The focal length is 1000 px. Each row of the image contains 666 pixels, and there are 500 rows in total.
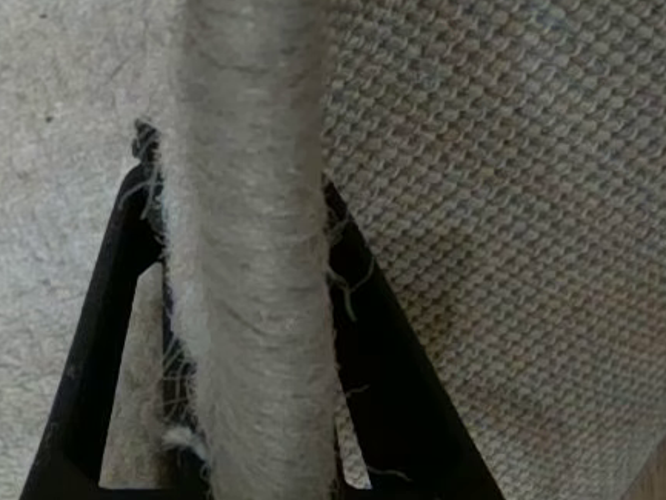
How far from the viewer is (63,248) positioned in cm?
31.6

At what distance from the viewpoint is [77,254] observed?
1.043 ft

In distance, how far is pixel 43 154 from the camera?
29.5 centimetres

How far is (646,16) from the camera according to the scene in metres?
0.237

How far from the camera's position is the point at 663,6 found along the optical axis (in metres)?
0.237

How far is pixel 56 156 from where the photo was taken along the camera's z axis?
11.63 inches
